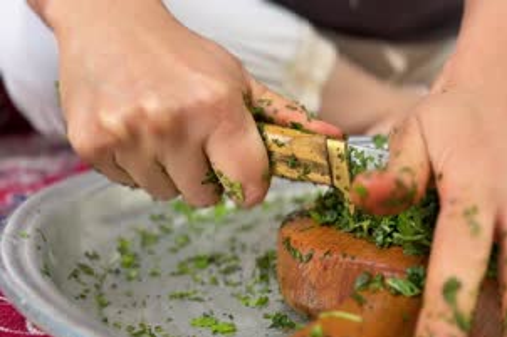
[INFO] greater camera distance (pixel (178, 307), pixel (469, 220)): pixel (178, 307)
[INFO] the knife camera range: 63.9 cm
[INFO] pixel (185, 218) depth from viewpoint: 81.3 cm
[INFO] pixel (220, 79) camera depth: 64.3 cm
